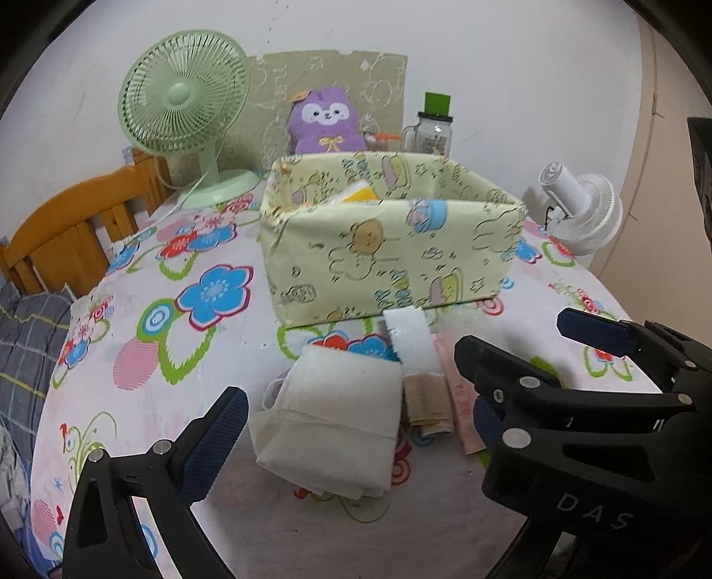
* **dist the yellow cartoon-print fabric box near (392, 250) to the folded white cloth near (338, 414) (cm):** 10.3
* **the yellow cartoon-print fabric box near (392, 250) depth from viewpoint (cm):** 16.8
* **distance between the white foam strip near (412, 341) and pixel (423, 210) (cm):** 8.6
* **camera-to-white foam strip near (412, 341) distance (cm):** 18.4
* **the folded white cloth near (338, 414) distance from viewpoint (cm):** 13.9
* **depth at the green fan near (187, 107) (cm):** 24.6
* **sensor-to-purple plush near (323, 118) distance (cm):** 41.2
* **range to pixel (148, 356) (cm):** 18.2
